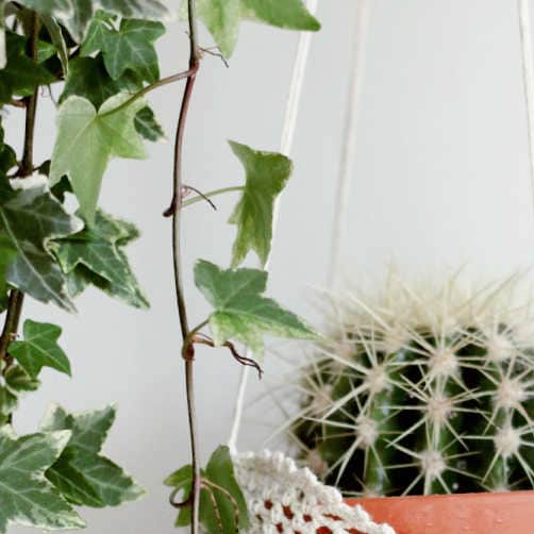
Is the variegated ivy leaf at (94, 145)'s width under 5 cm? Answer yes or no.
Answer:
yes
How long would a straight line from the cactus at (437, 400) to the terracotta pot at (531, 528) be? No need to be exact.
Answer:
5 cm
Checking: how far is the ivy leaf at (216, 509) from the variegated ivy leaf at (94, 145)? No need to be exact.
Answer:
11 cm
